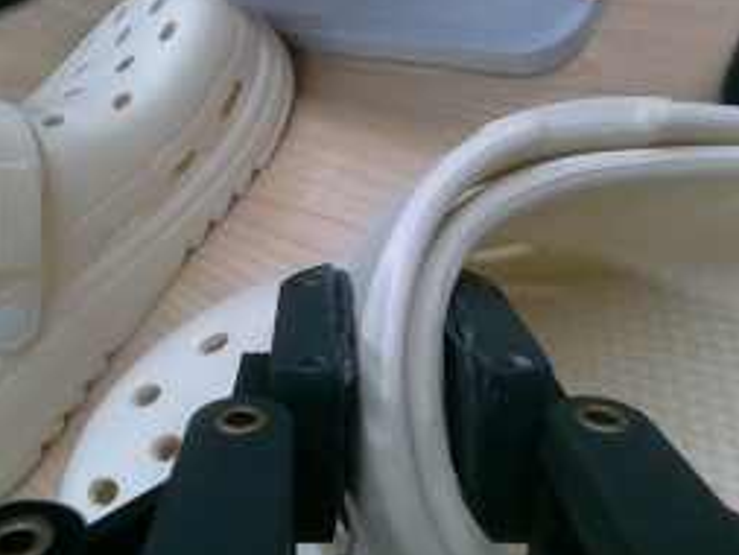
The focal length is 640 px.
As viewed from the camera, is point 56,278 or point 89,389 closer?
point 56,278

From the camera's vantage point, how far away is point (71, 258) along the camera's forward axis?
0.781 feet

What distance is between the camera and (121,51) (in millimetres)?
256

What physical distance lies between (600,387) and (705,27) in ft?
0.476

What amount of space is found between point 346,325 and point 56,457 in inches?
8.76

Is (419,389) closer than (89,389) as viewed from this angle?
Yes

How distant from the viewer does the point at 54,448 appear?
0.263m

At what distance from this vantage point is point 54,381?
0.249m

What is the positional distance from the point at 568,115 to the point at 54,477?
24.6 centimetres

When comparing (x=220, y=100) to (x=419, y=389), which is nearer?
(x=419, y=389)

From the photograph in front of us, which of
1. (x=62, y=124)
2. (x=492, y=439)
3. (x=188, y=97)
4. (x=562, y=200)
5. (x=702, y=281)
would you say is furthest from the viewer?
(x=188, y=97)

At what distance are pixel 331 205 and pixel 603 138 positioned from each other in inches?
6.39

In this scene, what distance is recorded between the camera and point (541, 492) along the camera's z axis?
0.076 metres

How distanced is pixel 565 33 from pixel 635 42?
2.7cm

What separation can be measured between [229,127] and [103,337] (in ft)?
0.342

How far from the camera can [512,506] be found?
8.0 cm

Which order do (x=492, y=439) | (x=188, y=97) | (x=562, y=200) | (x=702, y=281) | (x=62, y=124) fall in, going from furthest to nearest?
(x=188, y=97) > (x=62, y=124) > (x=702, y=281) > (x=562, y=200) > (x=492, y=439)

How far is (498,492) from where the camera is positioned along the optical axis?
0.080 m

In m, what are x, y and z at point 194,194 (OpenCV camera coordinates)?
(-0.075, -0.036, 0.269)

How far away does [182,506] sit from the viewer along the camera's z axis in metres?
0.058

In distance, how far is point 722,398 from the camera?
0.176m

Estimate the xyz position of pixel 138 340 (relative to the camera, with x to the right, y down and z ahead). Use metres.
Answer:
(-0.101, 0.028, 0.272)

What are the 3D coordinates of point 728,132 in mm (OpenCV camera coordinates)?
(67, -27, 124)
